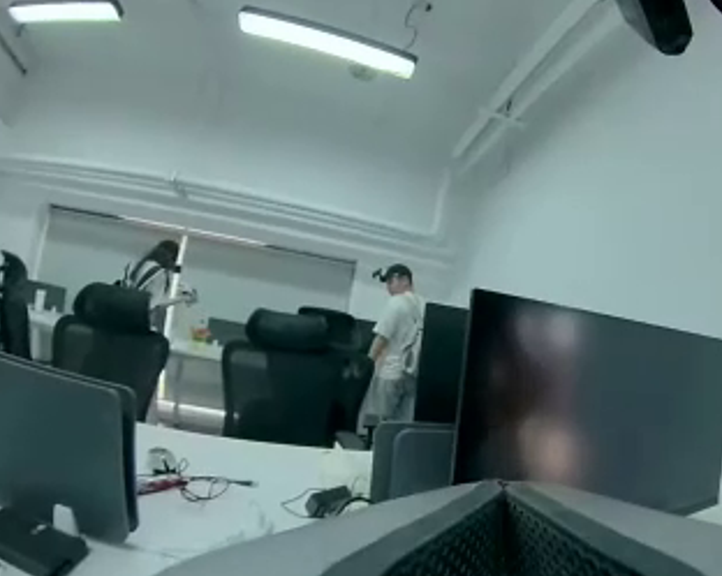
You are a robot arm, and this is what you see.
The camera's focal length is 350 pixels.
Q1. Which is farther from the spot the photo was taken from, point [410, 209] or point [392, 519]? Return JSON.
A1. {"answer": "point [410, 209]"}

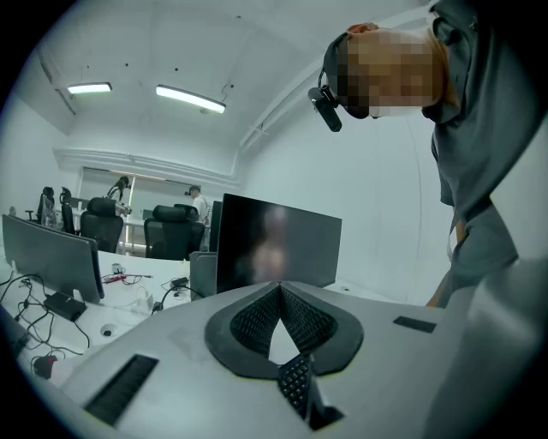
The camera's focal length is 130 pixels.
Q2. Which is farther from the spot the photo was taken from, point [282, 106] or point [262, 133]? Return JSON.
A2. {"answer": "point [262, 133]"}

